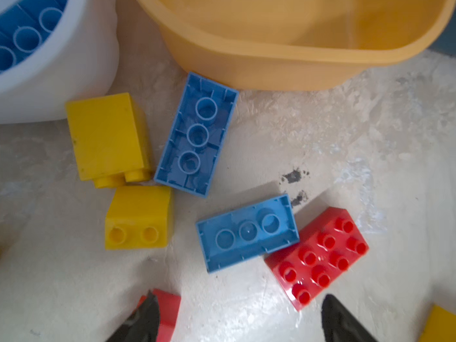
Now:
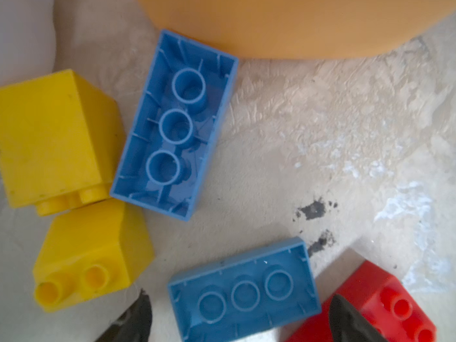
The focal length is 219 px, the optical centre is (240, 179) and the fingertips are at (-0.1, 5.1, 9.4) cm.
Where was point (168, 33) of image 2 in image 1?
[193, 74]
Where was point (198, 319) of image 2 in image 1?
[216, 249]
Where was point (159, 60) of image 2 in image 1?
[186, 91]
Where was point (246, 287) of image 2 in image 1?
[249, 225]
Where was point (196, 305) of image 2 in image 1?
[214, 238]
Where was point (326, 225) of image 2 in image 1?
[302, 187]
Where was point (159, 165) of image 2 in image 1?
[186, 160]
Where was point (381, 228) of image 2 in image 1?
[338, 189]
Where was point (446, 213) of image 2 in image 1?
[380, 179]
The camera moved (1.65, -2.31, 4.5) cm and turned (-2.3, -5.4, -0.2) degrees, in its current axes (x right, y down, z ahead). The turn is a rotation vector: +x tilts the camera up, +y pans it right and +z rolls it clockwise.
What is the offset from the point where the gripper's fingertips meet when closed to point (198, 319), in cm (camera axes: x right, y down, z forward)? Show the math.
Same point in image 1: (216, 249)
Lens distortion: small
With the camera's turn undone = (216, 249) rotated by (2.3, 5.4, 0.2) degrees = (237, 239)
Shift in y = 239 - 319 = -80 px
Pixels from centre = 239 - 179 = 60 px
Depth = (focal length × move down - pixels from centre × move ahead) / shift = (219 × (-2.31) - 60 × 4.5) / (-80) = (-505.89 - 270) / (-80) = -775.89 / (-80) = 9.7 cm
Right of the camera ≈ -1.8 cm
Down from the camera ≈ 5.8 cm
From the fingertips = (right, down, depth) - fingertips = (-1.8, 5.8, 9.7) - (-0.1, 5.1, 9.4) = (-1.7, 0.7, 0.3) cm
Is that point where the fingertips would close? yes
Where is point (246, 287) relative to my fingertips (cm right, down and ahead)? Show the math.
Same point in image 1: (249, 225)
Lens distortion: small
With the camera's turn undone = (249, 225) rotated by (2.3, 5.4, 0.2) degrees = (270, 216)
Shift in y = 216 - 287 = -71 px
Pixels from centre = 216 - 179 = 37 px
Depth = (focal length × move down - pixels from centre × move ahead) / shift = (219 × (-2.31) - 37 × 4.5) / (-71) = (-505.89 - 166.5) / (-71) = -672.39 / (-71) = 9.5 cm
Right of the camera ≈ 0.3 cm
Down from the camera ≈ 4.4 cm
From the fingertips = (right, down, depth) - fingertips = (0.3, 4.4, 9.5) - (-0.1, 5.1, 9.4) = (0.4, -0.7, 0.1) cm
Is that point where the fingertips would close? yes
